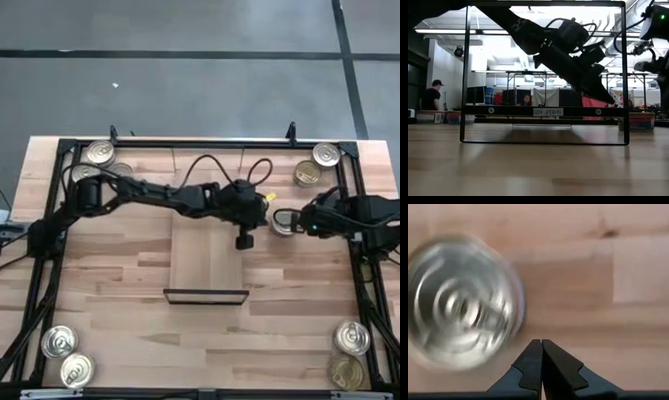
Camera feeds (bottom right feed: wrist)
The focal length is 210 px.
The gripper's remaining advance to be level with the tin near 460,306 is 0.03 metres.
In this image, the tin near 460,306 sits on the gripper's left.
